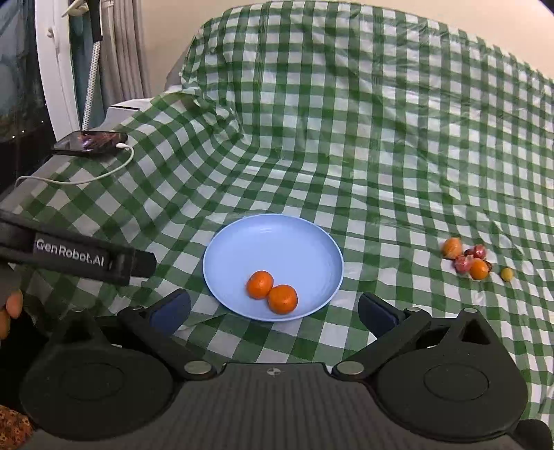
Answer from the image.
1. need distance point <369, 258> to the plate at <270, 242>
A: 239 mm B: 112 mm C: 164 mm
C
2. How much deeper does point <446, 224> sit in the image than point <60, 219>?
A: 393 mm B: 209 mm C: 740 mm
B
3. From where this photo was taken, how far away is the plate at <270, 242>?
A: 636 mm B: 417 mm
B
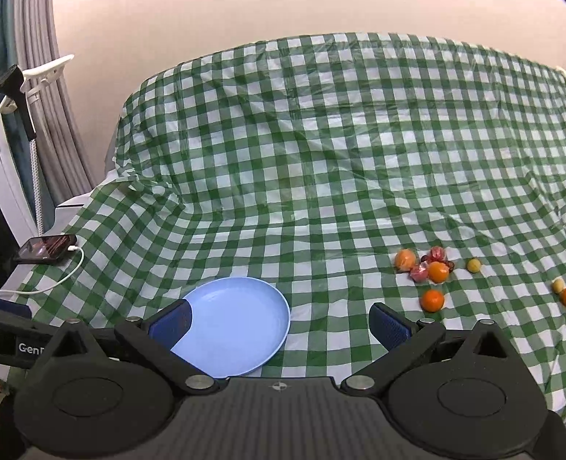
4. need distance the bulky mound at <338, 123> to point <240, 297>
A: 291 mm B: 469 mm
B
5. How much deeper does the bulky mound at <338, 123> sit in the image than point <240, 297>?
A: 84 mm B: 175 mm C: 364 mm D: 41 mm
B
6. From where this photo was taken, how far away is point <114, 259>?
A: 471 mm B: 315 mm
A
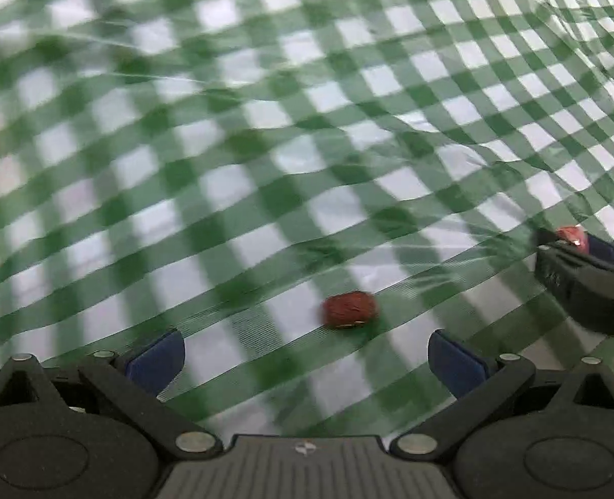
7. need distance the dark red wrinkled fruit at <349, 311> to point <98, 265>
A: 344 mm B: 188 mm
B
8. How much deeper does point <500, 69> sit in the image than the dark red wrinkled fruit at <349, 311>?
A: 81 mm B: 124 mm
B
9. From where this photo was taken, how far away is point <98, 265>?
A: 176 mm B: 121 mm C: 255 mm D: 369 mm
C
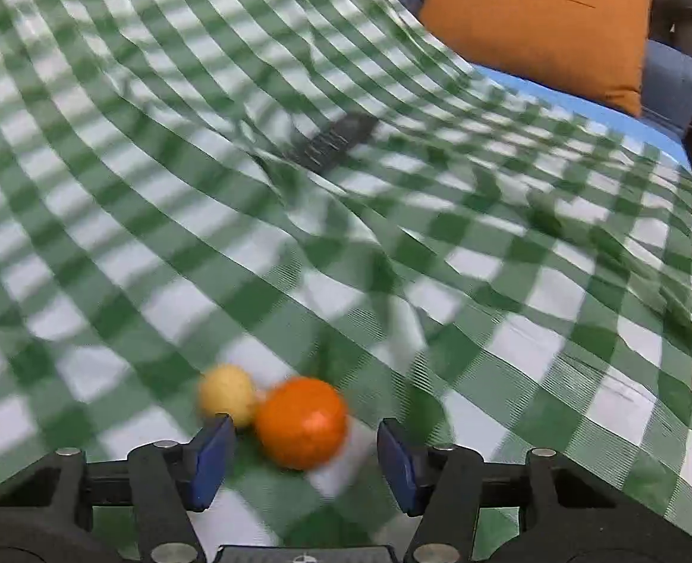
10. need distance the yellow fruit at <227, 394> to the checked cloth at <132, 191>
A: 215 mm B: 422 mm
A
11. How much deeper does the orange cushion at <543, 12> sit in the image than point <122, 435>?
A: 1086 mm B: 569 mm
B
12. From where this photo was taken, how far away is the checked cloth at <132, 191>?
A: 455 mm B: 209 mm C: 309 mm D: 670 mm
C
